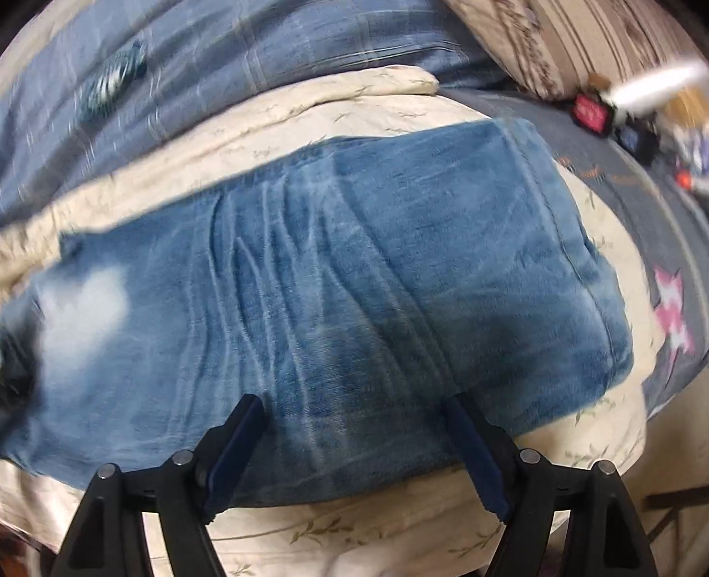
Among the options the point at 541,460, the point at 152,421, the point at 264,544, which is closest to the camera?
the point at 541,460

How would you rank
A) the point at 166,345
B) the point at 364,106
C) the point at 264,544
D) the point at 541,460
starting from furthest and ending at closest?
1. the point at 364,106
2. the point at 166,345
3. the point at 264,544
4. the point at 541,460

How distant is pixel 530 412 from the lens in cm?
9.3

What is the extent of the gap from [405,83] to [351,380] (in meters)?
0.318

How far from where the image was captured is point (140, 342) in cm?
13.4

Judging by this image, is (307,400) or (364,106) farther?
(364,106)

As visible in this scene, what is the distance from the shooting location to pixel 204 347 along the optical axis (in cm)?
12.5

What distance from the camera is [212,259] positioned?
142 millimetres

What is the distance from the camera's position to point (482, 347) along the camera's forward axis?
0.102 metres

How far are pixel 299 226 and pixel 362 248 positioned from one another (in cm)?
3.4

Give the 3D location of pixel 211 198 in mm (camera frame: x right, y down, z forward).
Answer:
(-94, -61, 170)

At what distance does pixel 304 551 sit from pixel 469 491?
0.240 ft

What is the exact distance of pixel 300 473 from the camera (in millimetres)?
93

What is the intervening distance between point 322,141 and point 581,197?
0.191 m

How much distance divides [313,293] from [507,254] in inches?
3.41

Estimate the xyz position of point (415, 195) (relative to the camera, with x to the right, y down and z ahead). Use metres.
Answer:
(0.029, -0.045, 0.134)

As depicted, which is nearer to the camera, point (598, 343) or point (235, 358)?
point (598, 343)

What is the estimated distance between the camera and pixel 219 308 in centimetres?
13.2

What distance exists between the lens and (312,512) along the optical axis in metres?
0.089

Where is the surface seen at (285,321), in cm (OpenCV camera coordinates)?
(-2.9, 1.4, 12.1)

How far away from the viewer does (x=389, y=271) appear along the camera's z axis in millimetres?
121

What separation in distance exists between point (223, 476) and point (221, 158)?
27.6 centimetres
